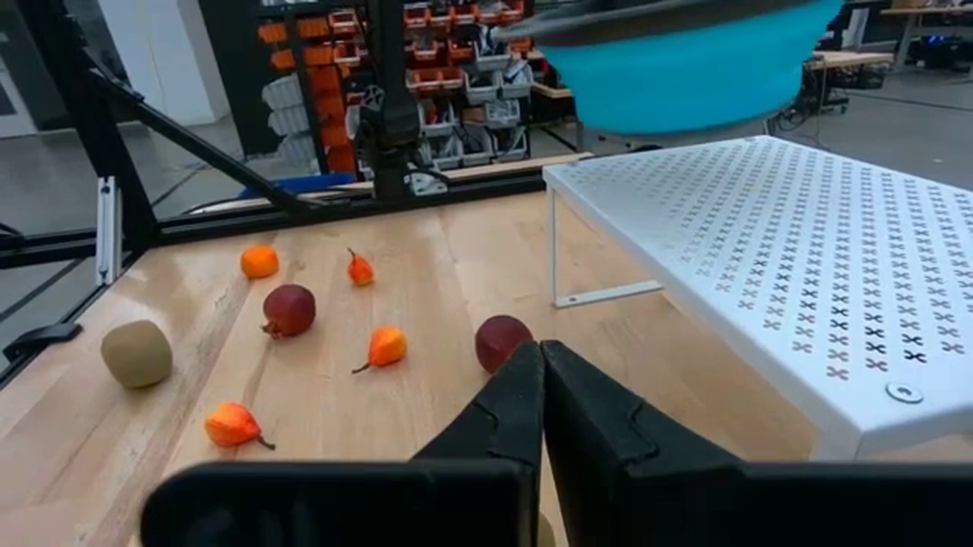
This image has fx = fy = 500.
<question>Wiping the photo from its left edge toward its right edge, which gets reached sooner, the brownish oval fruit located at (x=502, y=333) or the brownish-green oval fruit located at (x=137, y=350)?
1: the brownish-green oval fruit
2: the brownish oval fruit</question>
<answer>1</answer>
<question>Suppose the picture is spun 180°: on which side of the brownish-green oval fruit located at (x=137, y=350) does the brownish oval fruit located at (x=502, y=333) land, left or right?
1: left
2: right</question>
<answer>1</answer>
